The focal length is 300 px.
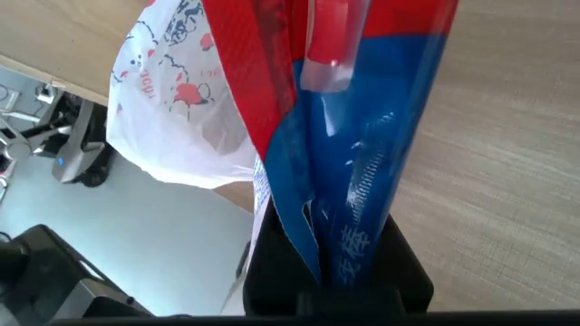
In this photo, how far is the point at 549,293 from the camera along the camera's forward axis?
281mm

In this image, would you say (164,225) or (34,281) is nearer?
(34,281)

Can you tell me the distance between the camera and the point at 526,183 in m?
0.31

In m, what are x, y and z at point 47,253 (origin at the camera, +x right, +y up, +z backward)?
(-0.398, -0.151, -0.491)

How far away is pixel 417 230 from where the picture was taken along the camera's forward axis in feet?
1.13

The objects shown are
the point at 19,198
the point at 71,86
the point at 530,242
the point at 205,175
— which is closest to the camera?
the point at 530,242

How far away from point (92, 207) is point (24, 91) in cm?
95.0

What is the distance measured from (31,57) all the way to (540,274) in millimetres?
849

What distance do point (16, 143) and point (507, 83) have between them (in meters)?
1.89

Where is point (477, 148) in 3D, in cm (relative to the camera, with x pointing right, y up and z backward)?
(21.5, 1.6, -33.6)

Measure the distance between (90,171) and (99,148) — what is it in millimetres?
165

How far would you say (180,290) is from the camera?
1.41 m

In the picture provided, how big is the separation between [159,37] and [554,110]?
0.44 meters

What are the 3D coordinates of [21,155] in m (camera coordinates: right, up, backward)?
(-1.303, 0.033, -1.449)

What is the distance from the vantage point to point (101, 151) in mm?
1645

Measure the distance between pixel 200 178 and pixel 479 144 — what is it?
0.34 meters

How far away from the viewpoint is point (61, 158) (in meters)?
1.56

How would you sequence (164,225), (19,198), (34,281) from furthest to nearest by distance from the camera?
(19,198) > (164,225) > (34,281)

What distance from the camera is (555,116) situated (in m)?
0.31

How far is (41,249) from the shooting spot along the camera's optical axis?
0.50 metres

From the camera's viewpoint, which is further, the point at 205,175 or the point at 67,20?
the point at 67,20

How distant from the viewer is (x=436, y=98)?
367mm

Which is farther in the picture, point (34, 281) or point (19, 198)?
point (19, 198)
